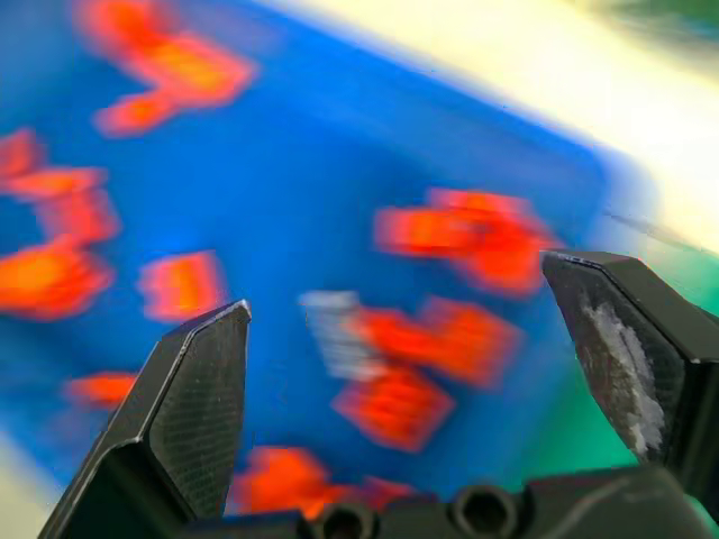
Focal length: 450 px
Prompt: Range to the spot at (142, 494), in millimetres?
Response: 62 mm.

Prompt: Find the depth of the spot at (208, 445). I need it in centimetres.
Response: 7.6 cm.

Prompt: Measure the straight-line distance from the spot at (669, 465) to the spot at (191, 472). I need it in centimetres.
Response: 7.2 cm.

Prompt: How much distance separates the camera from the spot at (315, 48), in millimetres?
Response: 253 mm.

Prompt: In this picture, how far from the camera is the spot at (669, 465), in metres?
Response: 0.064 m.

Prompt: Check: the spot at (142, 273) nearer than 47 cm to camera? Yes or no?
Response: Yes.

